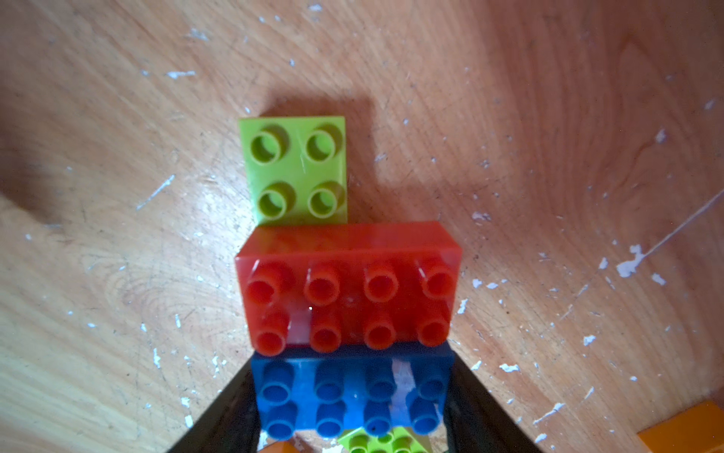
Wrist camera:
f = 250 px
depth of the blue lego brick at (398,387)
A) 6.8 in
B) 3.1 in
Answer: B
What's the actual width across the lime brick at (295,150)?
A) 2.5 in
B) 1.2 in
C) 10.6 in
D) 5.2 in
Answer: B
